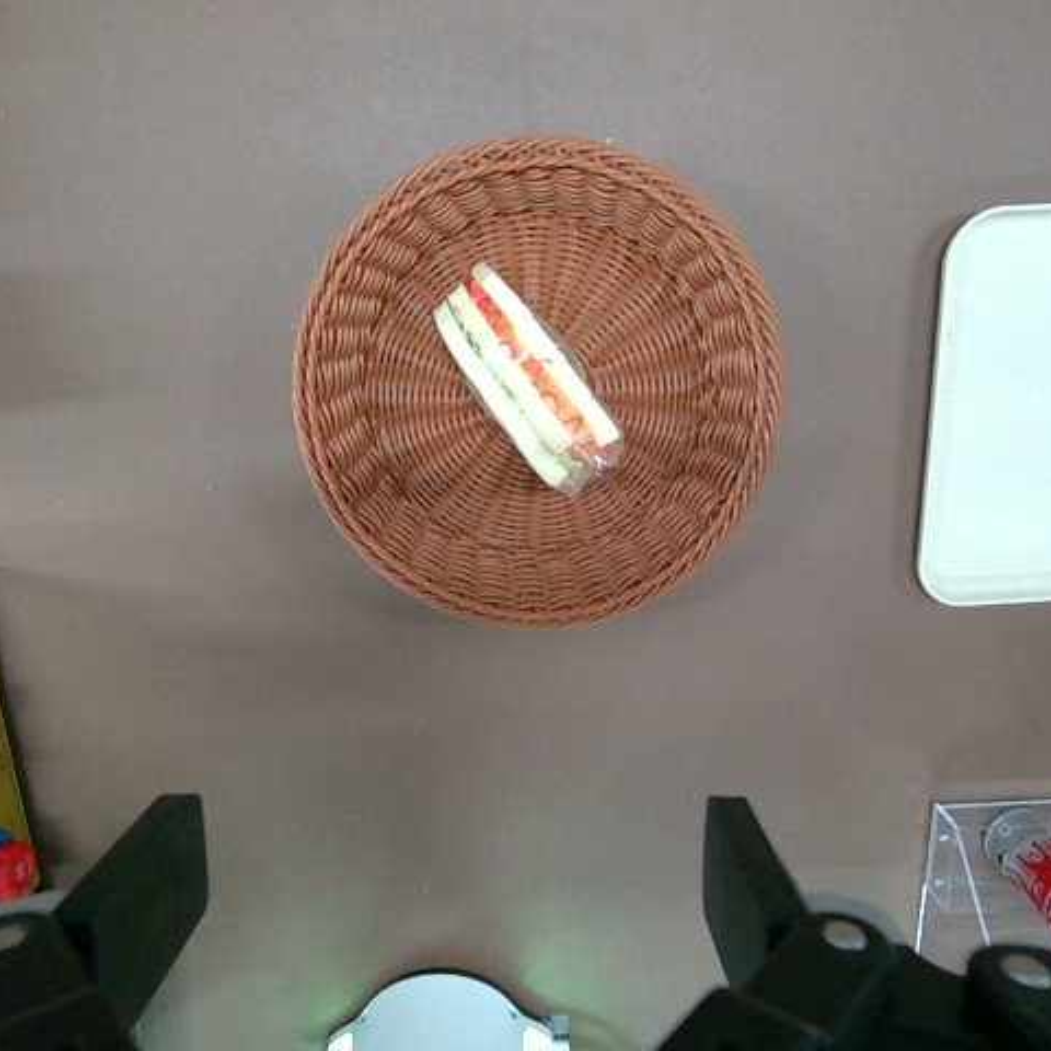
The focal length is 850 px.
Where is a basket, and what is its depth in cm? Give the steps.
Pixel: (684, 513)
Edge pixels: (526, 626), (549, 136)
Span in pixels = √((549 − 526)² + (626 − 136)²) = 491 px
Physical span ≈ 29.0 cm
Distance = focal length × physical span ÷ span in pixels = 850 × 29.0 ÷ 491 = 50.2 cm
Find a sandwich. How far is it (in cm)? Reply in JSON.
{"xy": [526, 377], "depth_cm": 46.6}
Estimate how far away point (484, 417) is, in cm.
54.3
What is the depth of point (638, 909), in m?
0.681
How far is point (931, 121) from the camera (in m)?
0.516
